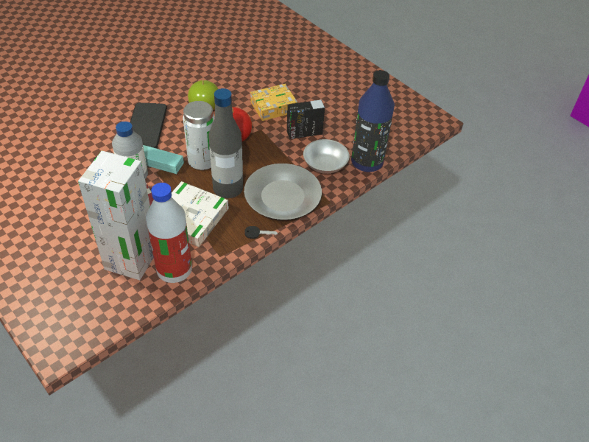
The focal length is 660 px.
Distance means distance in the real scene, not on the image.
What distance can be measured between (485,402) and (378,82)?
1.203 metres

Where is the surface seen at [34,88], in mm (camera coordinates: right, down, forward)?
(-588, -301, 1488)

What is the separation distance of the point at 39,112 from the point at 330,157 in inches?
25.33

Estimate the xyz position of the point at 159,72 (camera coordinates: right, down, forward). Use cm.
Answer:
(-31.8, -34.9, 154.3)

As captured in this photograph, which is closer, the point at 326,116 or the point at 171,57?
the point at 326,116

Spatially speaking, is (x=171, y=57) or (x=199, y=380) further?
(x=199, y=380)

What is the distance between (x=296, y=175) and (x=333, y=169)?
0.272ft

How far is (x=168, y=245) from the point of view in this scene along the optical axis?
1070mm

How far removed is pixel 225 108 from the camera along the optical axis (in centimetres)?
113.8

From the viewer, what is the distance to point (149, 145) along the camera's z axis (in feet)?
4.476

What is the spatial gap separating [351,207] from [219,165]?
1.330 metres

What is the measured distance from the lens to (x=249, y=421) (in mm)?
1922

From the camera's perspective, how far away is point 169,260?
3.607 ft

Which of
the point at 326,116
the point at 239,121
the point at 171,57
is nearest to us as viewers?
the point at 239,121

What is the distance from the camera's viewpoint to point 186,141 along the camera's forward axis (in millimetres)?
1287

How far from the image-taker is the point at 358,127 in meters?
1.282

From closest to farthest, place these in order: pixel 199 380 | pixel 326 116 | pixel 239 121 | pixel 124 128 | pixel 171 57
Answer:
pixel 124 128
pixel 239 121
pixel 326 116
pixel 171 57
pixel 199 380

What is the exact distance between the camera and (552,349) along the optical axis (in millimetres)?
2120

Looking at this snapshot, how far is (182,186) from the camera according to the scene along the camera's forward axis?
126.5 centimetres

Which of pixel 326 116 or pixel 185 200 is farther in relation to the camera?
pixel 326 116

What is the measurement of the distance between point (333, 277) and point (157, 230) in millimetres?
1299

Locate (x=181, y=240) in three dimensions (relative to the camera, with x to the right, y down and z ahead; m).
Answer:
(-0.186, 0.032, 1.078)

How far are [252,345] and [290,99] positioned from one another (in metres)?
0.933
